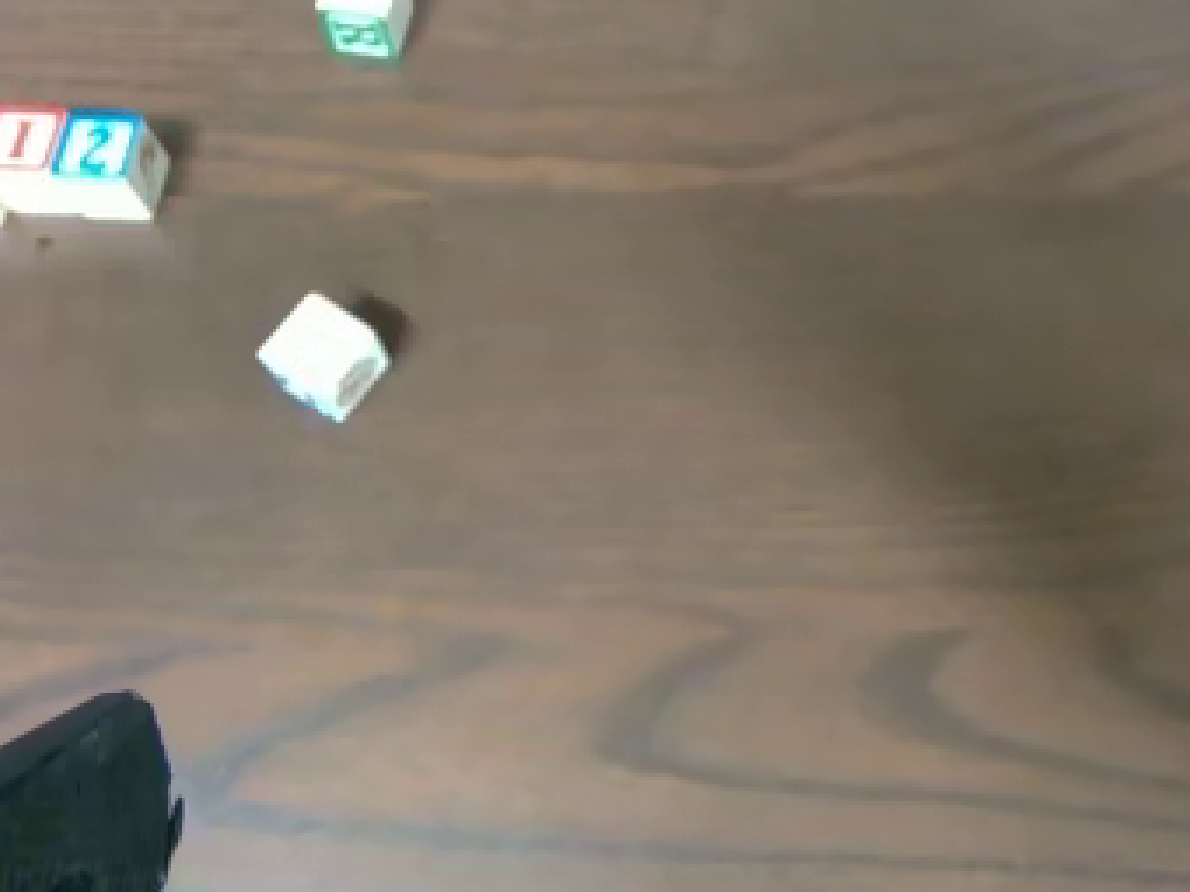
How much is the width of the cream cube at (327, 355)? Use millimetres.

38 mm

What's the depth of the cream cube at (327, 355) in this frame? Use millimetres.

402 mm

